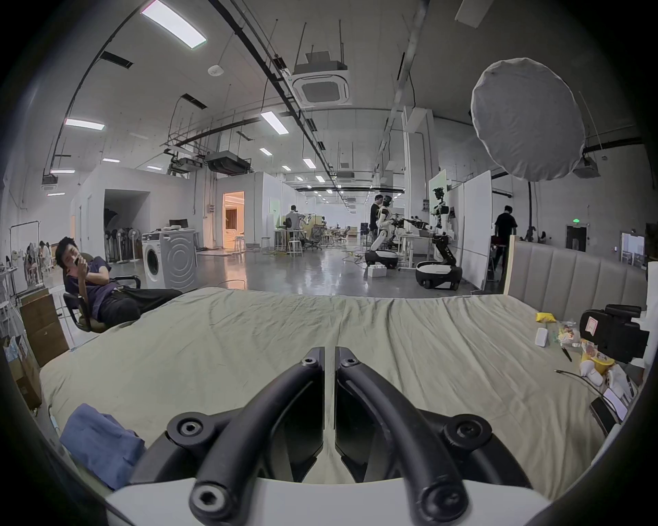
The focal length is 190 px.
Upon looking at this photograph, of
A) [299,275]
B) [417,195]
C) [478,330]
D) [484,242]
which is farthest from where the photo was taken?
[417,195]

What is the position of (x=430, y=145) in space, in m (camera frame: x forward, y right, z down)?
(4.993, 3.258, -3.827)

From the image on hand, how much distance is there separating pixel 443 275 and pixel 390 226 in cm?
174.9

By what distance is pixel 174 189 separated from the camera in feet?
17.576

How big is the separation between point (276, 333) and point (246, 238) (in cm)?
688.2

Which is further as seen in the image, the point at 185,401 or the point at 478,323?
the point at 478,323

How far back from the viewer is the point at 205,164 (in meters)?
5.830

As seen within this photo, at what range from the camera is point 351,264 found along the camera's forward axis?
4.622 metres

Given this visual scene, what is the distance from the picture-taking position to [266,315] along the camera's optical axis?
0.775m

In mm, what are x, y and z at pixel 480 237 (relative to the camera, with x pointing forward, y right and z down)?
(2362, 2281, -391)

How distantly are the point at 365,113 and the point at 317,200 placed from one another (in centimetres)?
371.7

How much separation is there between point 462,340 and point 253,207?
730.9 centimetres

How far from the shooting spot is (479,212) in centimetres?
234.9

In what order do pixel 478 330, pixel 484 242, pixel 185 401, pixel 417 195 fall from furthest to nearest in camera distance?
pixel 417 195
pixel 484 242
pixel 478 330
pixel 185 401

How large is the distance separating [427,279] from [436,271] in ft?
0.629

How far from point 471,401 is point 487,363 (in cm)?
18.1

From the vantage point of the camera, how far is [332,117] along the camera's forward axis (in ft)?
18.257

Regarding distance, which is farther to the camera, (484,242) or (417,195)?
(417,195)

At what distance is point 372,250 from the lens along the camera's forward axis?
13.379ft

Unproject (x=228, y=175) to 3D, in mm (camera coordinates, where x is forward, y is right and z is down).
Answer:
(6606, -4031, -3532)

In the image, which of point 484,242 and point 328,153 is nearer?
point 484,242

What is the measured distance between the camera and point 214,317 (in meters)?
0.709

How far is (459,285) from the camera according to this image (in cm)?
268.0
